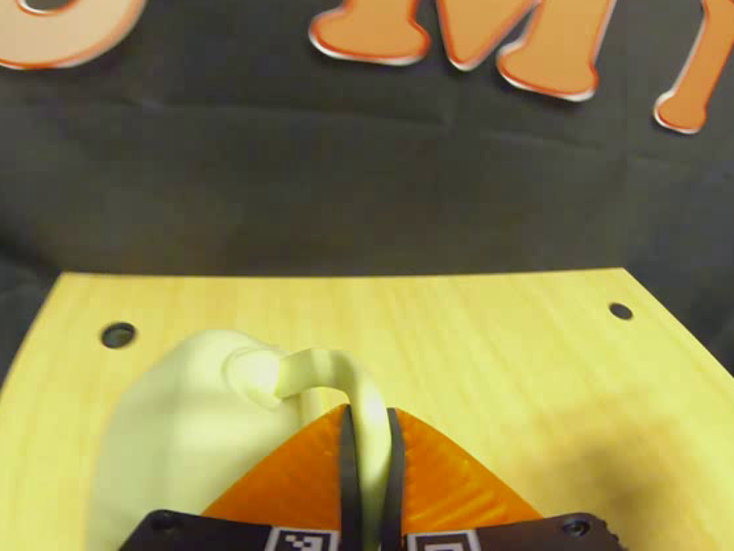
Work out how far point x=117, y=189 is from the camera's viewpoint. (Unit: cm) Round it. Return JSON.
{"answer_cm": 47}
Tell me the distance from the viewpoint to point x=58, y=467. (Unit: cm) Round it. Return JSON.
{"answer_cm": 34}
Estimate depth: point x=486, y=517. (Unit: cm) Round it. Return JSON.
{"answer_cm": 8}
